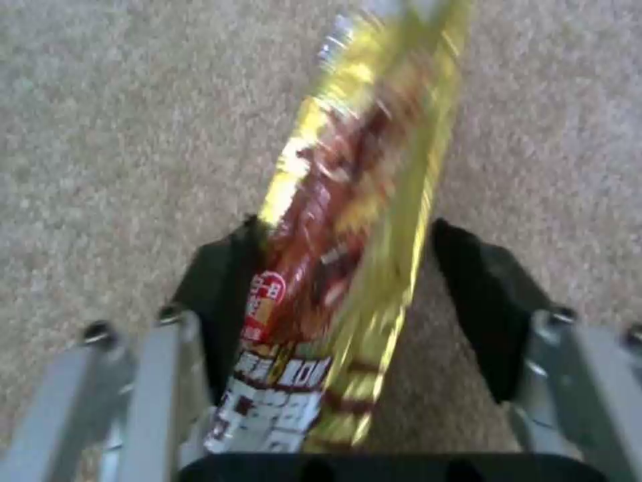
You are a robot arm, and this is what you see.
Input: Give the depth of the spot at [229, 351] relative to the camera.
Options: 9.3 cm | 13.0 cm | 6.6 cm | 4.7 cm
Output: 9.3 cm
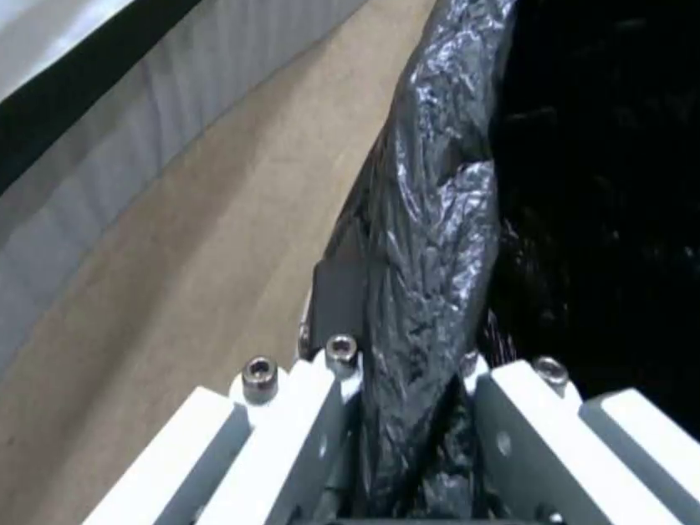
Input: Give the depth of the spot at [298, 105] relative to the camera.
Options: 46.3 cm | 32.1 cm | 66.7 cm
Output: 66.7 cm
